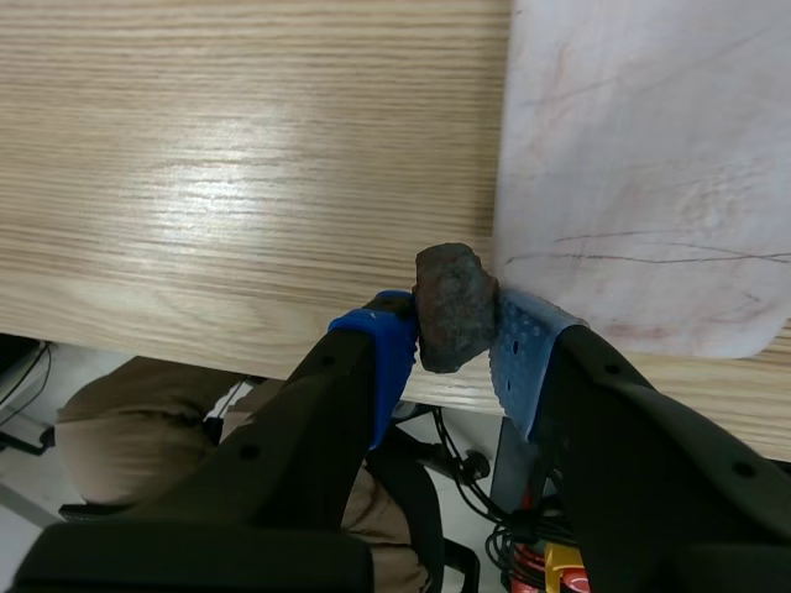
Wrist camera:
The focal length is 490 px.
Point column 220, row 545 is 9 cm above the table.
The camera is 11 cm above the table.
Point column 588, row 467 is 4 cm above the table.
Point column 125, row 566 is 9 cm above the table.
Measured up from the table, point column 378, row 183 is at 0 cm.
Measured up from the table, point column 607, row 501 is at 5 cm.
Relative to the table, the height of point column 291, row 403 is 5 cm.
